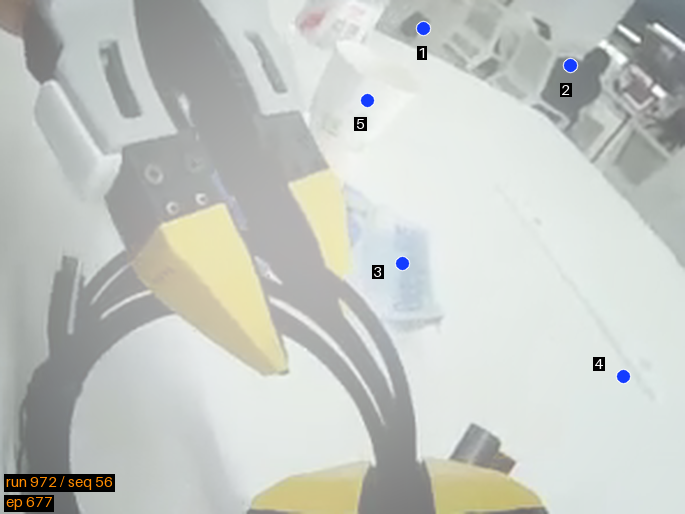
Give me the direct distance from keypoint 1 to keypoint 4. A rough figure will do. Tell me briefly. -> The distance from keypoint 1 to keypoint 4 is 186in.
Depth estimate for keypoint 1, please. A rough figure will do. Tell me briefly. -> Keypoint 1 is at a depth of 175in.
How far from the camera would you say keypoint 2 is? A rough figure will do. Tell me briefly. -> Keypoint 2 is at a depth of 110in.
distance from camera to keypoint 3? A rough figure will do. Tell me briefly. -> The distance from the camera to keypoint 3 is 12in.
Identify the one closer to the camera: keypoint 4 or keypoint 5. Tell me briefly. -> Of the two, keypoint 4 and keypoint 5, the one nearest the camera is keypoint 5.
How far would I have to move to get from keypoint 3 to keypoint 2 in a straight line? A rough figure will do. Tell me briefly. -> The vector from keypoint 3 to keypoint 2 has a length of 124in.
